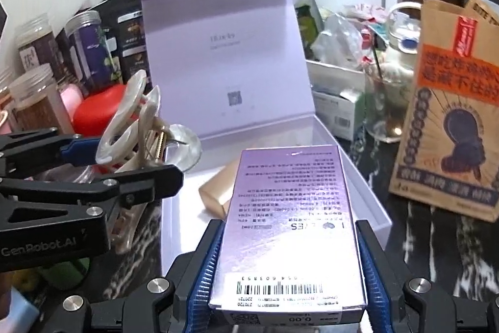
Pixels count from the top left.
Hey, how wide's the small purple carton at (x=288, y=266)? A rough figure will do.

5 cm

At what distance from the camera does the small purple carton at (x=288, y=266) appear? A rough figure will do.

It's roughly 9 cm from the lens.

